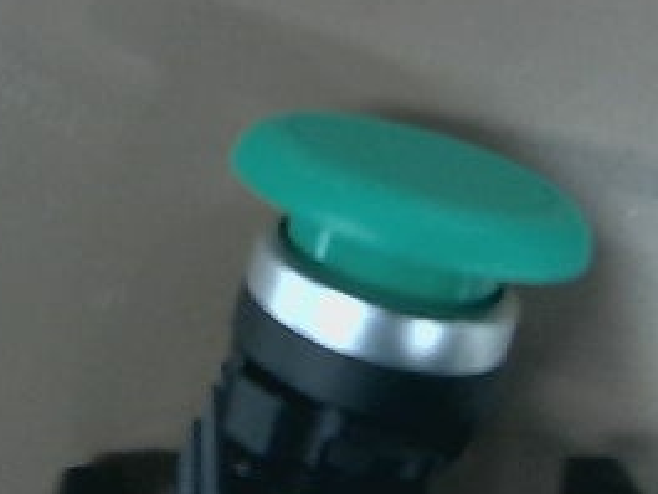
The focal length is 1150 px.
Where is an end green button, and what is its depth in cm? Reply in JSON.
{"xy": [425, 222], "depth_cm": 11.5}
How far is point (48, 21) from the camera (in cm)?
14.3
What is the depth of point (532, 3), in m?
0.15
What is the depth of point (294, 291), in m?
0.12
